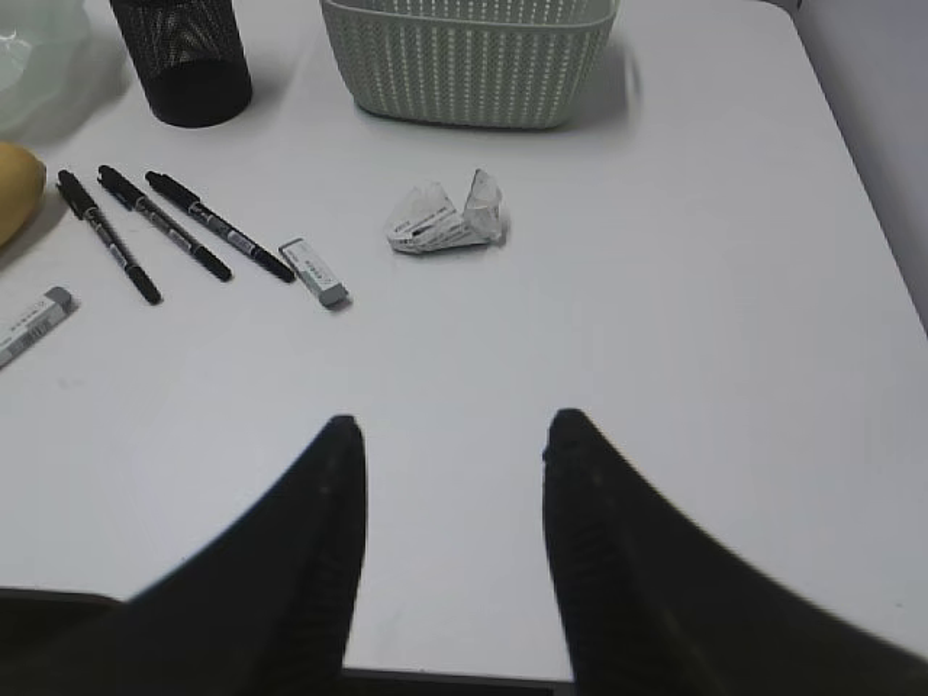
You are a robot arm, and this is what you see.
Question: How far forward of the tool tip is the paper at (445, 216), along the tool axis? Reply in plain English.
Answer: It's 31.8 cm.

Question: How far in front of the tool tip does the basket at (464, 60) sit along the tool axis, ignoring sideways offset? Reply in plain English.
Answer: 38.7 cm in the pointing direction.

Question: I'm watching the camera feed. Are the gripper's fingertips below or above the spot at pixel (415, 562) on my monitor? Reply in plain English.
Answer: In the image, the gripper's fingertips are above the spot at pixel (415, 562).

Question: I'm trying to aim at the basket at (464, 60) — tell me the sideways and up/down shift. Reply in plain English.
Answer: Move the gripper 1.0 cm right and 3.7 cm up.

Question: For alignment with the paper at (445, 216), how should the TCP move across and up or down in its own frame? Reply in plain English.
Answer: To line the gripper up with the paper at (445, 216) in its own frame, it should move 0.3 cm left and 4.7 cm down.

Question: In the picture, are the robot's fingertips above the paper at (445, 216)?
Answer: No.

